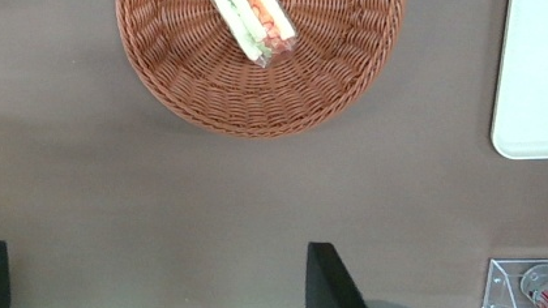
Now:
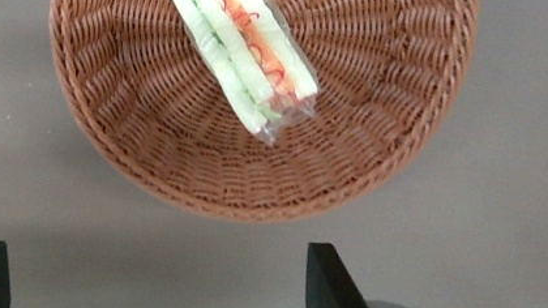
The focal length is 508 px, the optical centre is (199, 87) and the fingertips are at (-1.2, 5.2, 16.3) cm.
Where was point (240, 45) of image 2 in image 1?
[246, 6]
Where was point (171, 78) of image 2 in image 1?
[195, 35]
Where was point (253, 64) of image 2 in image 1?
[254, 18]
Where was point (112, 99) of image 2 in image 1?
[153, 47]
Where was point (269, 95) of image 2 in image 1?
[263, 36]
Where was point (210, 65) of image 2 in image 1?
[226, 19]
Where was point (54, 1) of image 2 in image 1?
out of view
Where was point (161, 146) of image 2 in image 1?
[185, 83]
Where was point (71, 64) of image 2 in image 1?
[128, 19]
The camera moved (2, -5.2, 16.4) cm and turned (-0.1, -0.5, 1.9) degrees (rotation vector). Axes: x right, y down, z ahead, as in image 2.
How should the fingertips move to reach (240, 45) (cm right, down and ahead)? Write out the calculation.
Same point in image 1: (246, 6)
Lens distortion: small
Without the rotation = (246, 6) rotated by (0.1, 0.5, -1.9) degrees = (248, 3)
Shift in y = 3 - 45 = -42 px
Pixels from centre = 3 - 87 = -84 px
Depth = (focal length · move down - pixels from centre · move ahead) / shift = (508 · (-5.2) - (-84) · 16.4) / (-42) = (-2641.6 - (-1377.6)) / (-42) = -1264 / (-42) = 30.1 cm
Right of the camera = (x - centre x) · depth / focal length = (240 - 199) · 30.1 / 508 = 2.4 cm
Down from the camera = (y - centre y) · depth / focal length = (45 - 87) · 30.1 / 508 = -2.5 cm
Offset = (right, down, depth) - fingertips = (2.4, -2.5, 30.1) - (-1.2, 5.2, 16.3) = (3.6, -7.7, 13.8) cm
Between the fingers? no
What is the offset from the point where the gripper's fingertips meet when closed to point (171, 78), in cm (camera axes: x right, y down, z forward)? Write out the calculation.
Same point in image 1: (195, 35)
Lens distortion: small
Without the rotation = (195, 35) rotated by (0.1, 0.5, -1.9) degrees = (198, 34)
Shift in y = 34 - 78 = -44 px
Pixels from centre = 34 - 87 = -53 px
Depth = (focal length · move down - pixels from centre · move ahead) / shift = (508 · (-5.2) - (-53) · 16.4) / (-44) = (-2641.6 - (-869.2)) / (-44) = -1772.4 / (-44) = 40.3 cm
Right of the camera = (x - centre x) · depth / focal length = (171 - 199) · 40.3 / 508 = -2.2 cm
Down from the camera = (y - centre y) · depth / focal length = (78 - 87) · 40.3 / 508 = -0.7 cm
Offset = (right, down, depth) - fingertips = (-2.2, -0.7, 40.3) - (-1.2, 5.2, 16.3) = (-1.0, -5.9, 24.0) cm
Between the fingers? no
